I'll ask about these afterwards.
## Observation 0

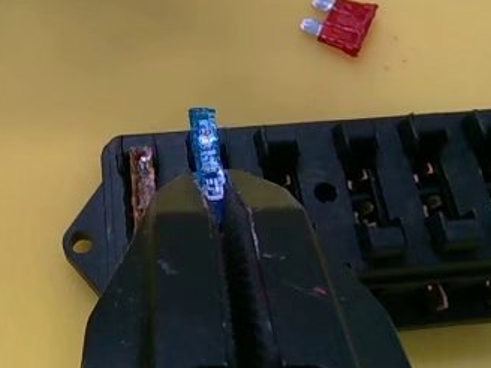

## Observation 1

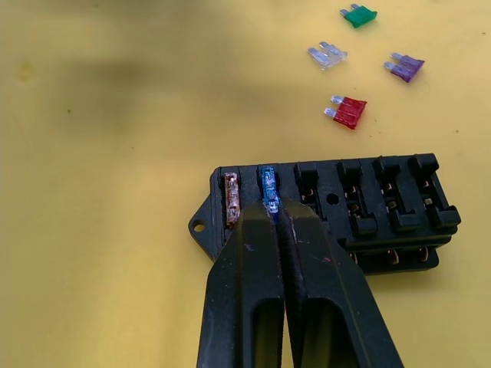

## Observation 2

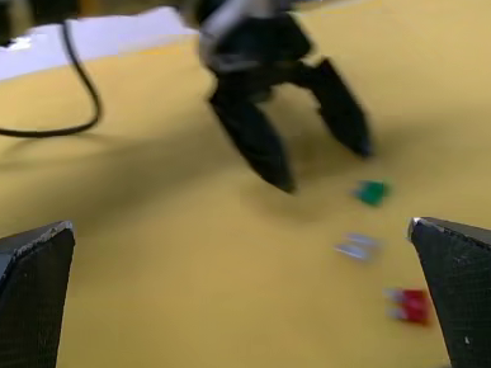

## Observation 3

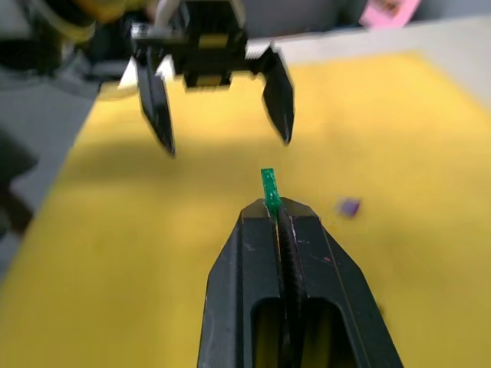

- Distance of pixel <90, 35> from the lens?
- Seen from the camera, pixel <90, 35> lies at a depth of 301 mm.
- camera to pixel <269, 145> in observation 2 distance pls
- The camera's distance to pixel <269, 145> in observation 2 comes out to 313 mm.
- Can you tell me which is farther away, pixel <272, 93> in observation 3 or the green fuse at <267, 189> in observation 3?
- Seen from the camera, of pixel <272, 93> in observation 3 and the green fuse at <267, 189> in observation 3 the further one is pixel <272, 93> in observation 3.
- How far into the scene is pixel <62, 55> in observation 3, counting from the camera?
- The camera is separated from pixel <62, 55> in observation 3 by 321 mm.
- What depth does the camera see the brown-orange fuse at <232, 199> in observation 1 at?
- The z-distance from the camera to the brown-orange fuse at <232, 199> in observation 1 is 118 mm.
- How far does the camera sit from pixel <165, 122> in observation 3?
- Pixel <165, 122> in observation 3 is at a depth of 191 mm.
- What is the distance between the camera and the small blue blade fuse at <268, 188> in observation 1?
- Seen from the camera, the small blue blade fuse at <268, 188> in observation 1 lies at a depth of 112 mm.
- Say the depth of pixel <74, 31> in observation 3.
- The range from the camera to pixel <74, 31> in observation 3 is 286 mm.
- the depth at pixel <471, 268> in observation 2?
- Relative to the camera, pixel <471, 268> in observation 2 sits at a depth of 86 mm.
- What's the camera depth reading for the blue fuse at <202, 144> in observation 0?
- Along the camera's viewing axis, the blue fuse at <202, 144> in observation 0 is 112 mm out.
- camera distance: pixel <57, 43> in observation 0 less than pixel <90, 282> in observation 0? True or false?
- False
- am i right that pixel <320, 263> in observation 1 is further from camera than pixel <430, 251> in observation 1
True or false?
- False
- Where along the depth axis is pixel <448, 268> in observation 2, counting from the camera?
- Pixel <448, 268> in observation 2 appears at a camera distance of 95 mm.
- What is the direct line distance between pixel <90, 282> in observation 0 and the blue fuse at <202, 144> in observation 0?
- The distance separating pixel <90, 282> in observation 0 and the blue fuse at <202, 144> in observation 0 is roughly 39 mm.
